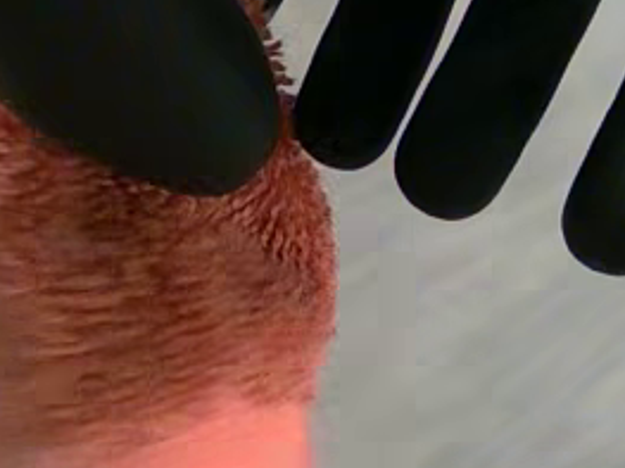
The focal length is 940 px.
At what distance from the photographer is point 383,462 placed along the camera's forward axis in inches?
23.19

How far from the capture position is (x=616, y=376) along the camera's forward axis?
0.622 meters

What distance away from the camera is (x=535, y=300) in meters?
0.611

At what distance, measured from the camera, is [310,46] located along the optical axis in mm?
585

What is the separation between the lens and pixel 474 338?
0.603 meters

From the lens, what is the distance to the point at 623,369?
2.043 ft

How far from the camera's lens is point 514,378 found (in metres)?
0.607
